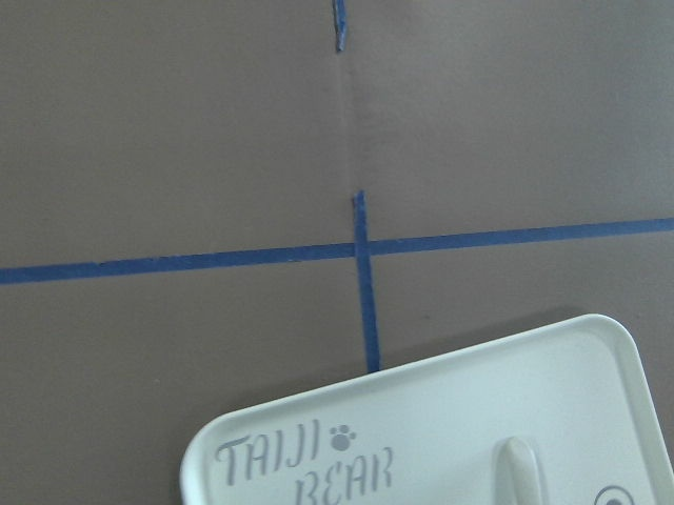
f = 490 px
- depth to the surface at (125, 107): 31.9 centimeters.
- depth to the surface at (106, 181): 31.0 centimeters.
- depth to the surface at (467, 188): 35.3 centimeters.
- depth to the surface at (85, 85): 31.7 centimeters.
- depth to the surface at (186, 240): 31.3 centimeters.
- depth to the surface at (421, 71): 36.2 centimeters.
